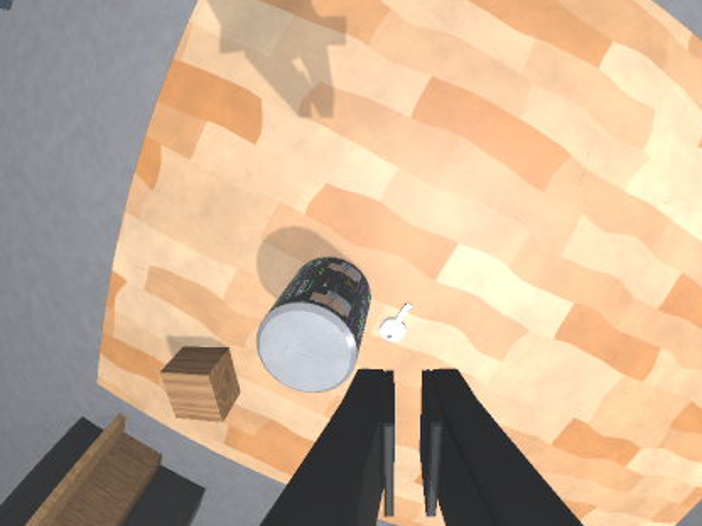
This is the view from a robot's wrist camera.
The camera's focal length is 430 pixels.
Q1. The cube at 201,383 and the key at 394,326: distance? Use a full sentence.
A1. The straight-line distance between the cube at 201,383 and the key at 394,326 is 19.3 centimetres.

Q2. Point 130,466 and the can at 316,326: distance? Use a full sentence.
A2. The straight-line distance between point 130,466 and the can at 316,326 is 194.5 centimetres.

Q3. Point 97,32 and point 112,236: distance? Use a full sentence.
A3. The straight-line distance between point 97,32 and point 112,236 is 77.1 centimetres.

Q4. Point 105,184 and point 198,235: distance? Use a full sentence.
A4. The straight-line distance between point 105,184 and point 198,235 is 131.3 centimetres.

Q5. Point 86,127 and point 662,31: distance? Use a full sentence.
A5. The straight-line distance between point 86,127 and point 662,31 is 170.5 centimetres.

